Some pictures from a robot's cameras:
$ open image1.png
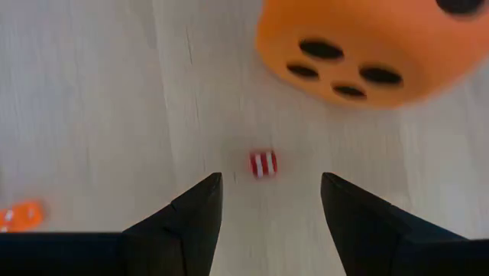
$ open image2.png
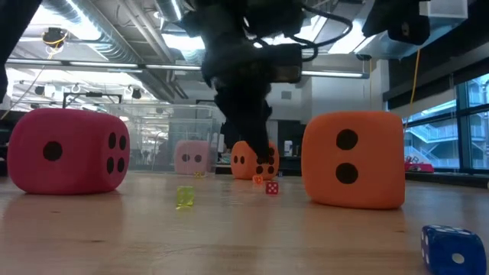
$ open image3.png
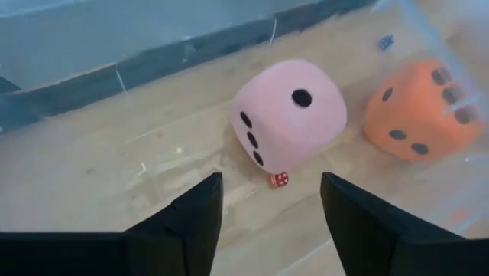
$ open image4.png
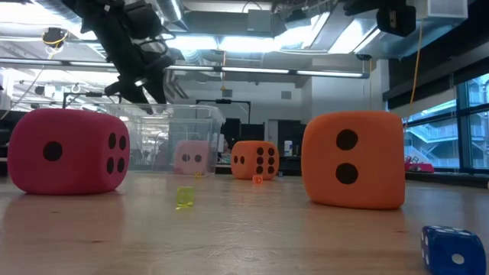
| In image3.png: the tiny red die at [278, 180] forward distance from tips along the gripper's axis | 130 millimeters. |
